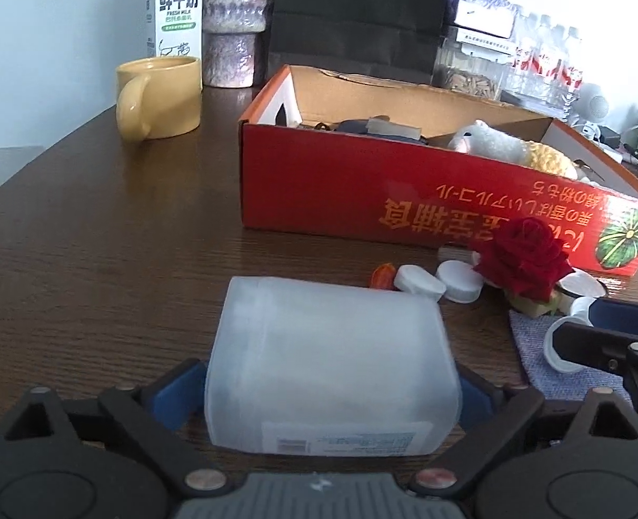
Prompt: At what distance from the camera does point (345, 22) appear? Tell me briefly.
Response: Close to 20.1 inches.

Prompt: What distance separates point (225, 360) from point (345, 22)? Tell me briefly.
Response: Around 21.9 inches.

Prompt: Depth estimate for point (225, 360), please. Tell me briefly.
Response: Somewhere near 4.6 inches.

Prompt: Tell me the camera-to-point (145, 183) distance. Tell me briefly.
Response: 11.7 inches.

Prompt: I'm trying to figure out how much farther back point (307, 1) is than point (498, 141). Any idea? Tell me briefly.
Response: 8.0 inches.

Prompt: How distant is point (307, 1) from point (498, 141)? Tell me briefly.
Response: About 15.3 inches, straight-line.

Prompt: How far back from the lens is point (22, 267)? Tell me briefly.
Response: Roughly 7.9 inches.

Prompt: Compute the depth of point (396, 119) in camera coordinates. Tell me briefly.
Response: Roughly 16.5 inches.

